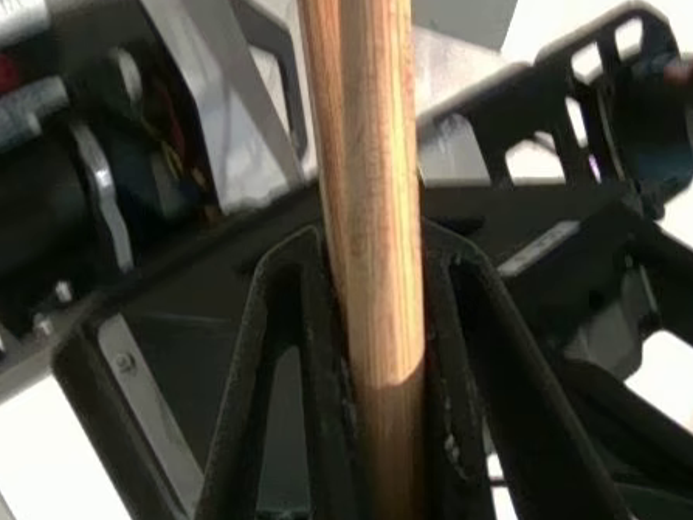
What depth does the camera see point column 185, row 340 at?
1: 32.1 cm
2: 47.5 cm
2
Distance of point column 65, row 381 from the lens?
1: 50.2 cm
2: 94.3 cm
1
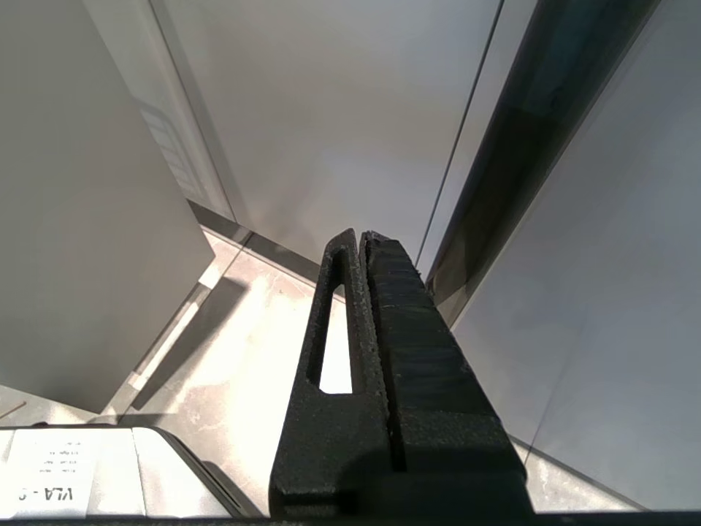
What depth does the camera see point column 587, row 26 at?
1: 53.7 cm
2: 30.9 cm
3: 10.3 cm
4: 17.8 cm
2
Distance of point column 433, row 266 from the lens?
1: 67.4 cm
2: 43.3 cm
1
